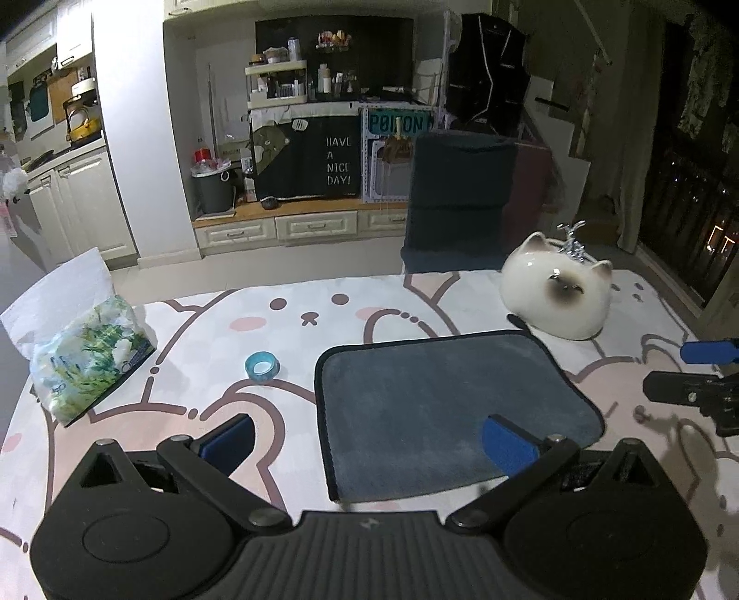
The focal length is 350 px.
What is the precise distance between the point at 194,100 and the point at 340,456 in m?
2.252

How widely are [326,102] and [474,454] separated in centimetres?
186.1

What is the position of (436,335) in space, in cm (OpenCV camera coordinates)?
(8.8, -0.2, 44.2)

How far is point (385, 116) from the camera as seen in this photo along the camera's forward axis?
1.574 m

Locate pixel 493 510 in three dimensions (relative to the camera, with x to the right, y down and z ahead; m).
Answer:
(0.026, 0.036, 0.062)

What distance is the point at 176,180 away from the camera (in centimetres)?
157.7

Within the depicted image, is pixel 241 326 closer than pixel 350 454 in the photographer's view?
No

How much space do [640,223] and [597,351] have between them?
276.4 cm

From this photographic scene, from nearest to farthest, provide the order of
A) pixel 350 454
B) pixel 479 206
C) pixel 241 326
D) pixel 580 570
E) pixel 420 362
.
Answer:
pixel 580 570
pixel 350 454
pixel 420 362
pixel 241 326
pixel 479 206

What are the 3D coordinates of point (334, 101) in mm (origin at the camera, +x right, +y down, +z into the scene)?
(-181, -1263, 1530)

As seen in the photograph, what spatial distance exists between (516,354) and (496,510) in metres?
0.383

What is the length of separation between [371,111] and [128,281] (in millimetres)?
1784

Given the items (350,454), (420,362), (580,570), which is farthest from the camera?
(420,362)

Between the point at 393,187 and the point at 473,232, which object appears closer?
the point at 473,232

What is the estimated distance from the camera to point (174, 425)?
330mm

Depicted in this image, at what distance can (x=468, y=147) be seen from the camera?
958 mm

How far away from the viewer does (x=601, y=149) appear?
2064 millimetres

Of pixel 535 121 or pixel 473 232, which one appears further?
pixel 535 121

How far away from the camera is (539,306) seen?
1.419 ft

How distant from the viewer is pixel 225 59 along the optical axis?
1469mm

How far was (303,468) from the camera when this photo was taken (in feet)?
1.011

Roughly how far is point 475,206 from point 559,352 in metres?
0.856

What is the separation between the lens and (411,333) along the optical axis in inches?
17.44
